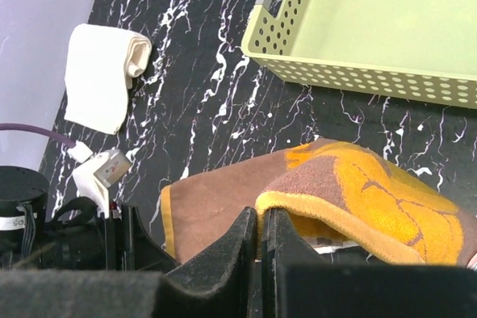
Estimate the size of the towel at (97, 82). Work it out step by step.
True span ≈ 18.3 cm
Edges: (83, 125), (116, 28)
Span in pixels = √((116 − 83)² + (125 − 28)²) = 102 px
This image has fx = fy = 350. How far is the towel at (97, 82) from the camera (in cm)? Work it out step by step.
Distance = focal length × true span / span in pixels = 350 × 18.3 / 102 = 62.8 cm
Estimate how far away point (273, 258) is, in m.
0.09
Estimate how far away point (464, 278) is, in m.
0.03
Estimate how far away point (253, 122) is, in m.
0.47
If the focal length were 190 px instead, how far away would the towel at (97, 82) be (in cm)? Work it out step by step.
Distance = focal length × true span / span in pixels = 190 × 18.3 / 102 = 34.1 cm
